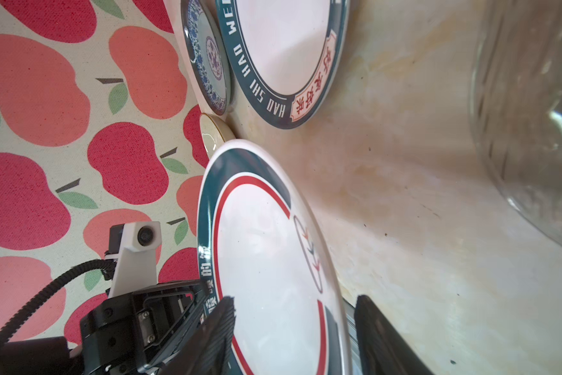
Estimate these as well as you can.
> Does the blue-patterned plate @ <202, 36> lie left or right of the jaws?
Left.
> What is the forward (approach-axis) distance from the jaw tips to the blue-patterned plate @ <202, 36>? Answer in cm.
33 centimetres.
